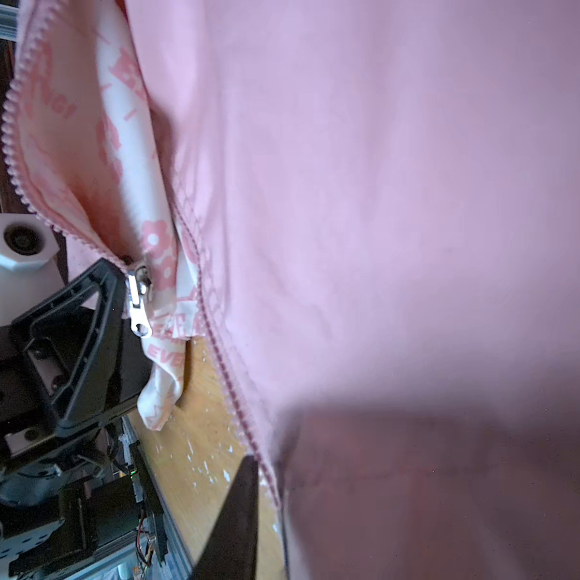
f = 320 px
Aim at the silver zipper slider at 138,301 image vertical direction:
Up
L/R offset to the silver zipper slider at 138,301:
60 millimetres left
fingertip plane to the silver zipper slider at 138,301:
66 millimetres
